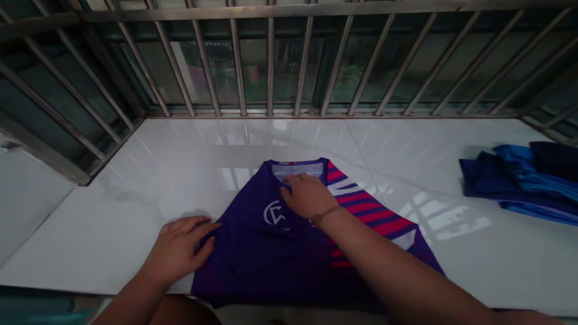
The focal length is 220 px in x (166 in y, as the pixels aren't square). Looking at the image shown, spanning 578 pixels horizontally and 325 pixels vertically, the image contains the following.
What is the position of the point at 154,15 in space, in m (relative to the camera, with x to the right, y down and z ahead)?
(-0.342, -0.495, 0.477)

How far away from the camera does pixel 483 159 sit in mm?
696

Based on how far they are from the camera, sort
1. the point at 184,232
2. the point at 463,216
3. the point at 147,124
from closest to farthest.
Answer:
the point at 184,232 < the point at 147,124 < the point at 463,216

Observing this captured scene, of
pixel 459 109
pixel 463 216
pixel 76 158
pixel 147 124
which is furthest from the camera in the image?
pixel 463 216

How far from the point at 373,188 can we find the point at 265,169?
288 mm

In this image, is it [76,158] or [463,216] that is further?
[463,216]

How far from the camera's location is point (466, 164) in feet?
2.270

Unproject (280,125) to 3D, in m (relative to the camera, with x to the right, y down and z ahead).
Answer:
(-0.041, -0.211, 0.924)

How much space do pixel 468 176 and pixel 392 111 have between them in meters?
0.391

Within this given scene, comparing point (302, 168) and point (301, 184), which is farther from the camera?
point (302, 168)

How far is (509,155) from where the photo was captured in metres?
0.611

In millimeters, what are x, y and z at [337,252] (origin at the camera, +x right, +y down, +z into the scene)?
(89, 233, 476)

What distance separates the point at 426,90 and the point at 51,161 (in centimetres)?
114.6

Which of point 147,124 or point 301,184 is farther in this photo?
point 147,124

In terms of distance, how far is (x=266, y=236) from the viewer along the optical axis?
0.488m

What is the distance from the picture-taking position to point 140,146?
799 mm

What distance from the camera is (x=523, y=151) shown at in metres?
0.619

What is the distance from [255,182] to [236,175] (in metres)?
0.653

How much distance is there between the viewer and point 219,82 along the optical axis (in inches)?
174.66

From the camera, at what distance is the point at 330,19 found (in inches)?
23.02

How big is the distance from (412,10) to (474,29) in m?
0.196

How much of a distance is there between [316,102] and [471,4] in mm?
485

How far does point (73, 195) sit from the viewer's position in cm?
51.2
